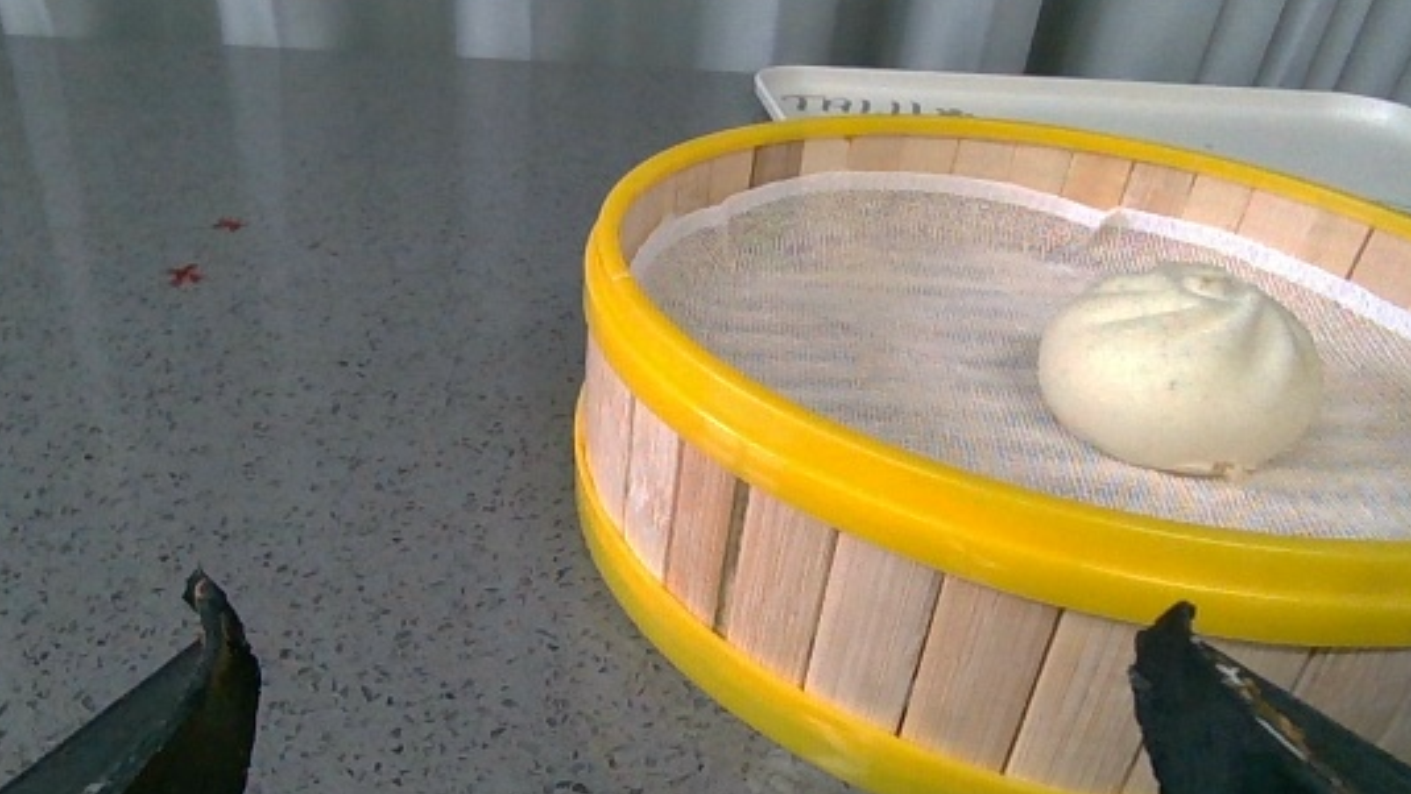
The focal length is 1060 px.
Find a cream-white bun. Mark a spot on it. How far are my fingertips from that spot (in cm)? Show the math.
Where the fingertips would meet: pixel (685, 662), depth ≈ 10.2 cm
Cream-white bun: pixel (1169, 365), depth ≈ 22.8 cm
Ahead = object depth - fingertip depth = 22.8 - 10.2 = 12.6 cm
Right of the fingertips ≈ 11.7 cm
Down from the fingertips ≈ -3.8 cm
Distance = √(ahead² + right² + down²) = √(12.6² + 11.7² + (-3.8)²) = 17.6 cm
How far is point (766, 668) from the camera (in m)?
0.192
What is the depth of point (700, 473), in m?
0.190
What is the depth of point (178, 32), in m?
0.679
